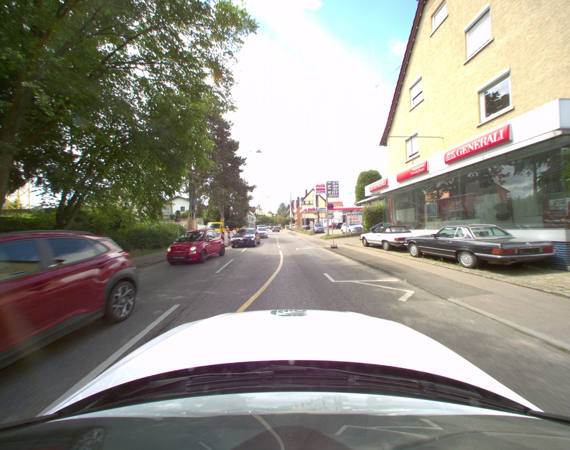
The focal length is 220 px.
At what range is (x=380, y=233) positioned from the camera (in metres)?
12.3

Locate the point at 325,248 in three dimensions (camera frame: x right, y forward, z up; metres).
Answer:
(2.75, 14.91, -1.57)

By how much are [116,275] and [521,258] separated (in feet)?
30.5

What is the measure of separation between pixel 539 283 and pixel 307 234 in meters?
29.7

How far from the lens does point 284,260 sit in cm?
980

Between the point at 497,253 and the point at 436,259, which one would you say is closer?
the point at 497,253

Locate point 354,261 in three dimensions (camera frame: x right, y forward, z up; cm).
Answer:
(304, 963, -156)

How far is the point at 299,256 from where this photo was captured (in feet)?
35.9

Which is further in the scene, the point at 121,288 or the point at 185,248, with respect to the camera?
the point at 185,248

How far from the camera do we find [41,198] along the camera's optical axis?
9.66 meters

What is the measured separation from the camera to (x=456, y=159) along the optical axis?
8.00 metres

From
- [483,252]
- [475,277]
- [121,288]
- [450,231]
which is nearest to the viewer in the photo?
[121,288]

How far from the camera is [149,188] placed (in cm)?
1614

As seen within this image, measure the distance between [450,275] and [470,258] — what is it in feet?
4.16

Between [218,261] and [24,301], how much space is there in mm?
7440

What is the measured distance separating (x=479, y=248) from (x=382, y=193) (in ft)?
32.0

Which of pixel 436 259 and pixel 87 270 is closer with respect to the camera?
pixel 87 270

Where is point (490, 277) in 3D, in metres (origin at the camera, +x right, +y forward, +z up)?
(5.23, 5.63, -1.33)

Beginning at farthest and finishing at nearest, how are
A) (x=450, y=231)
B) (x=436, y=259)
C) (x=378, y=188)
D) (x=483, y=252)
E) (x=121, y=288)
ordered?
1. (x=378, y=188)
2. (x=436, y=259)
3. (x=450, y=231)
4. (x=483, y=252)
5. (x=121, y=288)

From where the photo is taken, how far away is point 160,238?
15405 mm

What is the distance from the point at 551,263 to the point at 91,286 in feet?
34.7

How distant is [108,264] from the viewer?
356 centimetres

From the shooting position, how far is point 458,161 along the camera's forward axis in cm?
799
